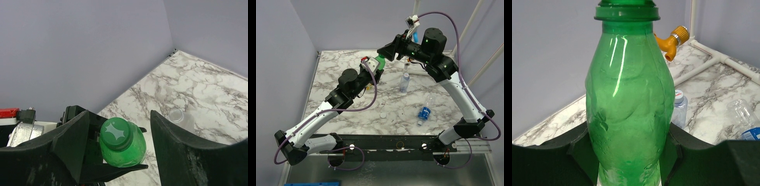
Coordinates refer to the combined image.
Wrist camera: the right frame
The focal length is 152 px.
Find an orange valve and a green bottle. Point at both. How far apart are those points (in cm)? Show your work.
Orange valve: at (674, 39), depth ≈ 33.1 cm
Green bottle: at (628, 101), depth ≈ 7.2 cm
Gap in the image plane ≈ 15.2 cm
Depth gap = 33.1 − 7.2 = 25.9 cm
Total distance = √(gap in the image plane² + depth gap²) = √(15.2² + 25.9²) = 30.0 cm
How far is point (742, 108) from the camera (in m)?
0.44
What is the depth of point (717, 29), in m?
0.73
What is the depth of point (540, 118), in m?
0.65
